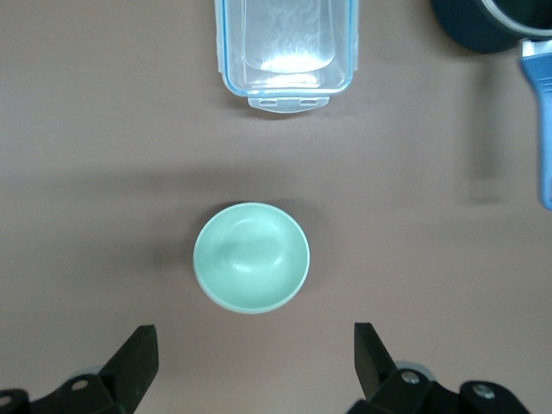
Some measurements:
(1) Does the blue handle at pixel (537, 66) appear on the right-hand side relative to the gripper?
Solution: yes
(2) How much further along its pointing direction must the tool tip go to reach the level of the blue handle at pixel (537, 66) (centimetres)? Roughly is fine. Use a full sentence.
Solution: The blue handle at pixel (537, 66) lies ahead of the gripper tips, along the gripper axis, by 18 cm.
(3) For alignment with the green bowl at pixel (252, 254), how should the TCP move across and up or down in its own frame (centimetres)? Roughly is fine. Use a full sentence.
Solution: It's 2 cm left and 3 cm down in the gripper's frame.
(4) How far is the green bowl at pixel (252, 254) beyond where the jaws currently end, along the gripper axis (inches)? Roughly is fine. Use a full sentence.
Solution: Counting only the direction the gripper points, the green bowl at pixel (252, 254) is ahead of the jaw tips by 10 in.
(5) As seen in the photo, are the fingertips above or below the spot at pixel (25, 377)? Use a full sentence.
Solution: In the photo, the fingertips are above the spot at pixel (25, 377).
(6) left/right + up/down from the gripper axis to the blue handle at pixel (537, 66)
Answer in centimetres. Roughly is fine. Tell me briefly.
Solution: Go 27 cm right and 18 cm up.
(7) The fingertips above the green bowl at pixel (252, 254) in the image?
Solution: No.
